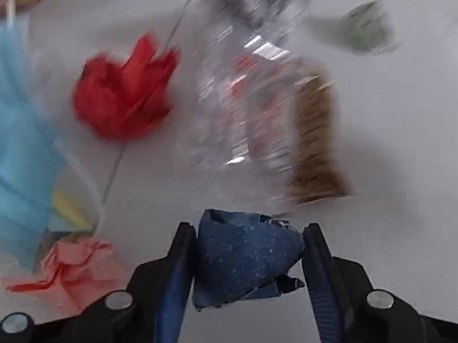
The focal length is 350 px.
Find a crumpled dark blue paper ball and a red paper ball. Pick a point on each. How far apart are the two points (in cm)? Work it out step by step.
Crumpled dark blue paper ball: pixel (245, 256), depth ≈ 10.0 cm
Red paper ball: pixel (125, 93), depth ≈ 17.0 cm
Gap in the image plane ≈ 8.7 cm
Depth gap = 17.0 - 10.0 = 7.0 cm
Straight-line distance = √(gap in the image plane² + depth gap²) = √(8.7² + 7.0²) = 11.2 cm
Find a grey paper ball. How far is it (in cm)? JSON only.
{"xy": [367, 26], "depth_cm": 23.7}
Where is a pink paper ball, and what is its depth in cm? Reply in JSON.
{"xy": [72, 274], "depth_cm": 14.9}
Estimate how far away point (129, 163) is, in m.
0.196
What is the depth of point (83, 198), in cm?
18.4
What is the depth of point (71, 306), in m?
0.150
